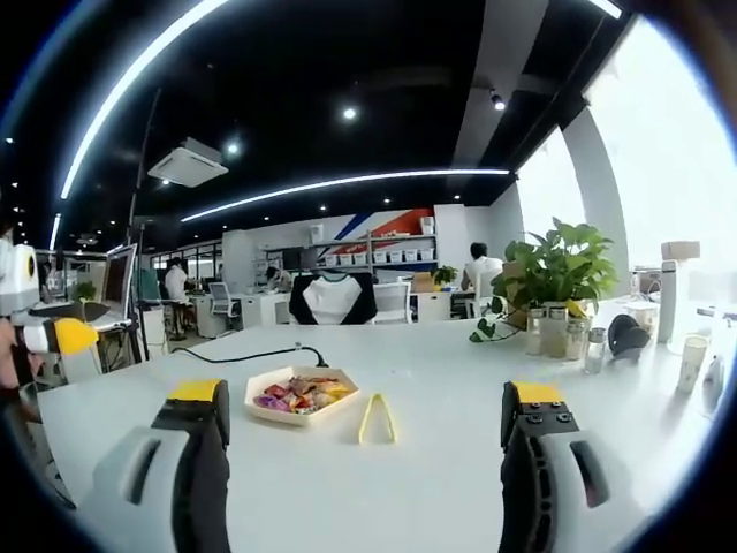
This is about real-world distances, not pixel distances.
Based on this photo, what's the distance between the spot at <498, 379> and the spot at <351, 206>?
~5.20 metres
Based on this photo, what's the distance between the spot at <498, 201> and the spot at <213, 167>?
~4.98 metres
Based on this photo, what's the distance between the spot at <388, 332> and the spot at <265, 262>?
~5.20 metres
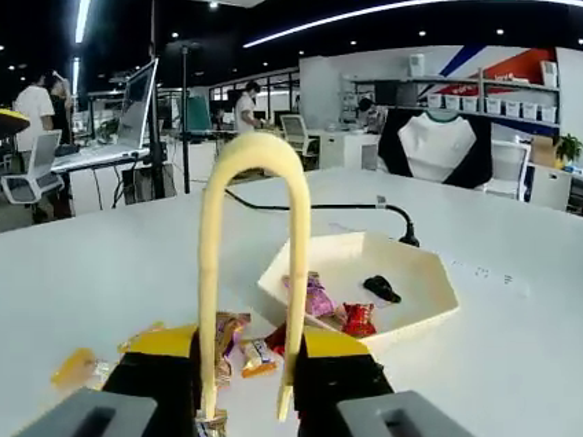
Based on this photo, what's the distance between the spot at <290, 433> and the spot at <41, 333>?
~0.24 metres
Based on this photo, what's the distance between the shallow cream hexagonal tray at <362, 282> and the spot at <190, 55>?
~1.92 metres
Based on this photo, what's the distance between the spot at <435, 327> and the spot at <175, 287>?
~0.28 metres
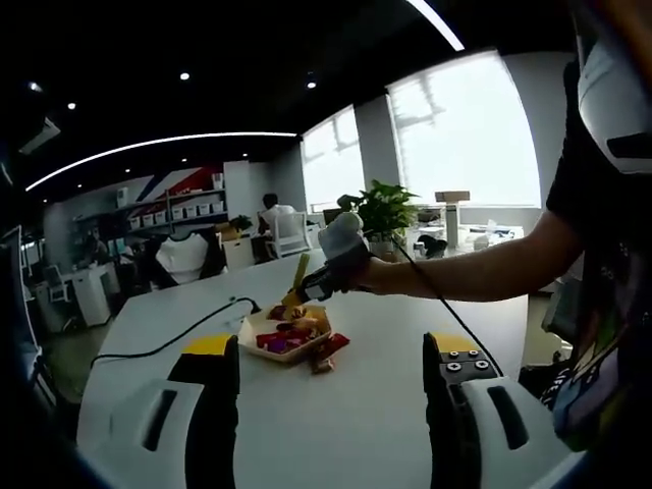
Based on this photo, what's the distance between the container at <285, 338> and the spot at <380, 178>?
~2.70 metres
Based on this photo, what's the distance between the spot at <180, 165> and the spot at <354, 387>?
~5.52 metres
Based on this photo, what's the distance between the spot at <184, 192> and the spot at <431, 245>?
~5.08 metres
